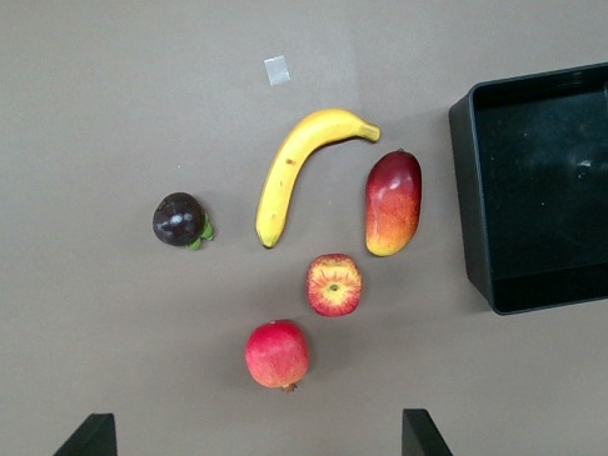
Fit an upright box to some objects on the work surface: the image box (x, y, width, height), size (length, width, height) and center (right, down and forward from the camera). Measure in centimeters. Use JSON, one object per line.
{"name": "yellow banana", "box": [255, 107, 125, 142], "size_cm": [18.5, 7.6, 3.8], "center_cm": [-0.3, -6.7, 56.9]}
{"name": "red apple", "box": [245, 320, 64, 72], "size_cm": [7.8, 6.9, 6.8], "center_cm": [-3.2, 14.9, 58.2]}

